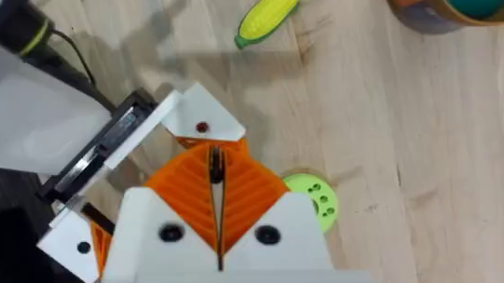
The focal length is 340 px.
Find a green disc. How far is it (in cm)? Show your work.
Location: (304, 182)
Edges: (298, 173), (335, 220)
Apparent size = √((335 - 298)² + (220 - 173)²) = 60 px
Real size ≈ 8.0 cm
Depth = focal length · real size / apparent size = 340 · 8.0 / 60 = 45.3 cm
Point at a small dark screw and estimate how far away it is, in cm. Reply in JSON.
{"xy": [202, 127], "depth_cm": 25.6}
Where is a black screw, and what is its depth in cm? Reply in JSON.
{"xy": [266, 232], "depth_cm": 12.1}
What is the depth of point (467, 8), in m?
0.33
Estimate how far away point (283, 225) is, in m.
0.12
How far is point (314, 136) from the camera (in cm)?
43.5
